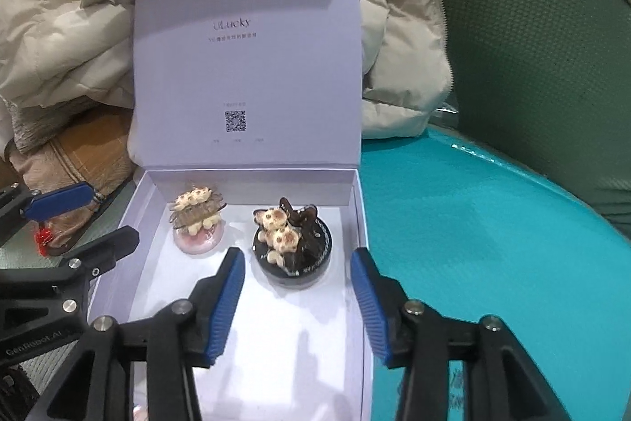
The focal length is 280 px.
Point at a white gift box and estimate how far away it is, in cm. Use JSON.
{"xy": [248, 39], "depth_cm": 21.5}
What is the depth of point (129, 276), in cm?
22.4
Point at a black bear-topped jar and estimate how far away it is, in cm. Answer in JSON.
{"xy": [293, 242], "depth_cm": 18.7}
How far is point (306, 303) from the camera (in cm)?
22.3
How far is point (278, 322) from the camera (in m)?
0.213
